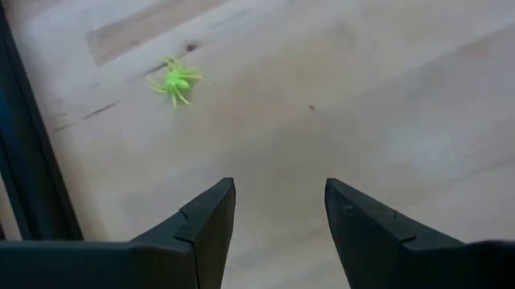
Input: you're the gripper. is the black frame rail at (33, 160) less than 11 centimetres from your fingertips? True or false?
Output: false
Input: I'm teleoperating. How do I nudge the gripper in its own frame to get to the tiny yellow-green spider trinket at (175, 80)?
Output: left 6.4 centimetres / up 3.9 centimetres / forward 7.2 centimetres
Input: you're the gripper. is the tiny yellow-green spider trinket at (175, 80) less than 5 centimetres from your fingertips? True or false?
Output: false
